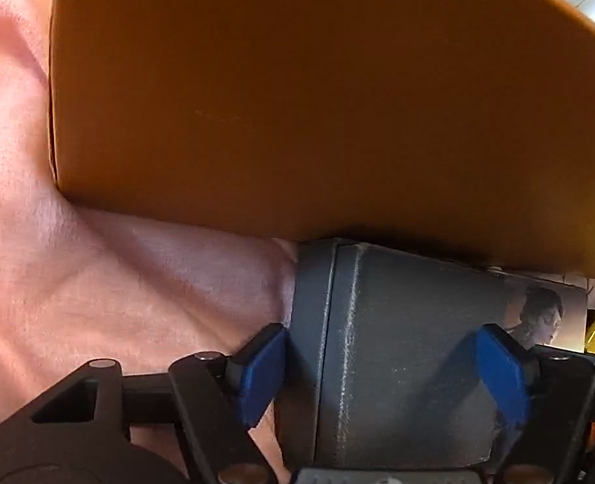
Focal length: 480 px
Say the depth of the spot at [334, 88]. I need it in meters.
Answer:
Roughly 0.071 meters
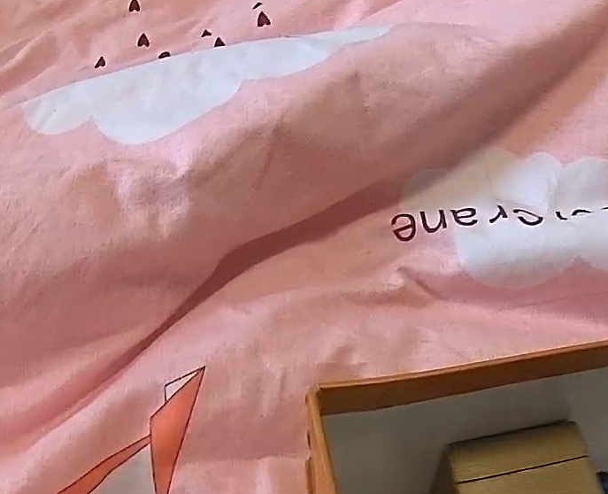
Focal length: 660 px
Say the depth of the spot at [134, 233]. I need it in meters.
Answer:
Roughly 0.309 meters
